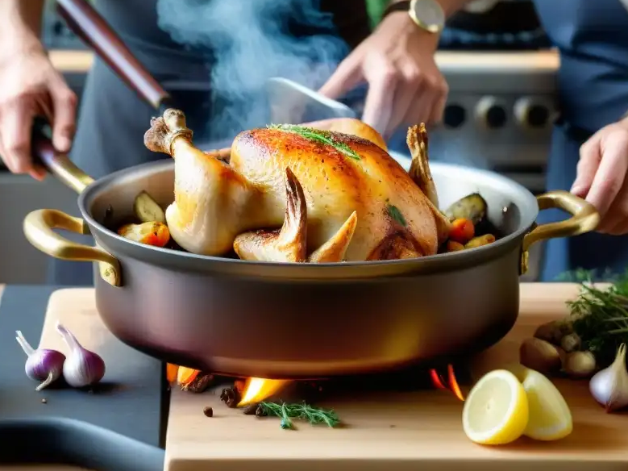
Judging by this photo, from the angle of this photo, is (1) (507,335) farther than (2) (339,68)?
No

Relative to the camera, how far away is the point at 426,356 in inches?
44.0

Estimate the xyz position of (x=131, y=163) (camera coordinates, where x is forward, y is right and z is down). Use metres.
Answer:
(2.23, -0.41, -0.16)

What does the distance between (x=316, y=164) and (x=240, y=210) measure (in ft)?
0.34

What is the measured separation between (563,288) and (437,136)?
150cm

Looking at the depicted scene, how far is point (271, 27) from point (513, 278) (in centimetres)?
106

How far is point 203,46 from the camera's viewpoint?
6.87 ft

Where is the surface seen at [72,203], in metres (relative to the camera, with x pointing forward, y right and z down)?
(3.07, -0.74, -0.10)

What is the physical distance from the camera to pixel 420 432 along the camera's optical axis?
1081mm

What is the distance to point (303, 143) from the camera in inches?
48.0

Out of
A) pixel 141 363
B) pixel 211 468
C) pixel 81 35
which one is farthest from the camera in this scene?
pixel 81 35

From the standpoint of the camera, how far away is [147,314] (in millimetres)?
1127

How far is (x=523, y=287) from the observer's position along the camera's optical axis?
1.59m

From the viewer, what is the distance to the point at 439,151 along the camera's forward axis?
3080 mm

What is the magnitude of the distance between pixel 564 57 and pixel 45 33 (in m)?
1.77

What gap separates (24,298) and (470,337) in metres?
0.71

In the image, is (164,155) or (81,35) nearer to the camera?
(81,35)

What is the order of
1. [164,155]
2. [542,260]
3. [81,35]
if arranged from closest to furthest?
[81,35] < [164,155] < [542,260]

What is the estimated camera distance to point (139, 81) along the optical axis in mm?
1629

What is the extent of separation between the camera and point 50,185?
2989mm

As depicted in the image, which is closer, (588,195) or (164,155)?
(588,195)

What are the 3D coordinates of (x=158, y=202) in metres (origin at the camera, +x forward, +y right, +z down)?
(1.41, -0.22, -0.05)

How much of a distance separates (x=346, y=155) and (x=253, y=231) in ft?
0.47
